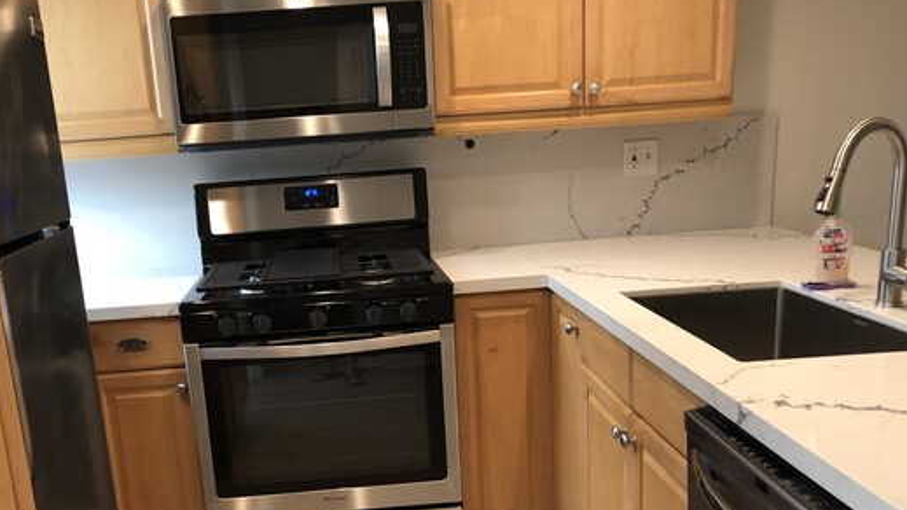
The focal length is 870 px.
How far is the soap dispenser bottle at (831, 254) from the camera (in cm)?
190.0
